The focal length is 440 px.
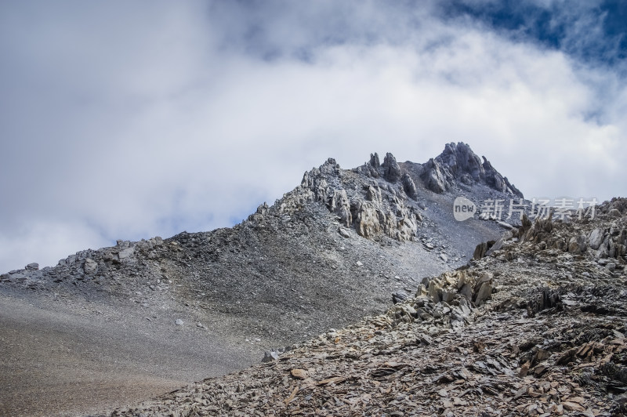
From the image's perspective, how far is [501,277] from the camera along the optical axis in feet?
69.1

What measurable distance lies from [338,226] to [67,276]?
31087 mm

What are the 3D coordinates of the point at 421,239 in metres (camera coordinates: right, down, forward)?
(16.45, 4.72, 66.69)

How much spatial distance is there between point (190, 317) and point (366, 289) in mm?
17874

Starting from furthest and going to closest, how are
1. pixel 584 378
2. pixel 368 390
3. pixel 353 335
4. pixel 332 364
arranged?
pixel 353 335 > pixel 332 364 > pixel 368 390 > pixel 584 378

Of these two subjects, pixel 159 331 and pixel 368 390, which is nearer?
pixel 368 390

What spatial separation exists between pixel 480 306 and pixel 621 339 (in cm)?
796

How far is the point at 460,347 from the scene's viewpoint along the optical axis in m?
12.6

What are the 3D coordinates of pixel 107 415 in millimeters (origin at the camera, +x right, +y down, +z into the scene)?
(-6565, 6615, 13945)

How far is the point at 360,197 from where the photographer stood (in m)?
65.5

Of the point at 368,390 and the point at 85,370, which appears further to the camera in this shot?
the point at 85,370

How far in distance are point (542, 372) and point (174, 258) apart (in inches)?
1542

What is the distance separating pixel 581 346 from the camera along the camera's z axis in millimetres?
10484

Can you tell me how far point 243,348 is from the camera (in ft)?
102

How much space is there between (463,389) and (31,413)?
14596mm

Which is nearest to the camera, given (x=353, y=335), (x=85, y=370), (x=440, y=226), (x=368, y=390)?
(x=368, y=390)

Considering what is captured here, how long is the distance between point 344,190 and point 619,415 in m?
55.5

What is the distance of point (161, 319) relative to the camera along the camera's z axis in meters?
34.1

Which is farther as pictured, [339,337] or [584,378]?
[339,337]

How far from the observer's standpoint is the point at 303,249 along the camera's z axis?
49.5 m

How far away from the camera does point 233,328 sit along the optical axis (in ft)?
112

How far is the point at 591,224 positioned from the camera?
28.1m

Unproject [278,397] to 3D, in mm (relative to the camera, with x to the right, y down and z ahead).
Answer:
(-975, 5289, 12211)
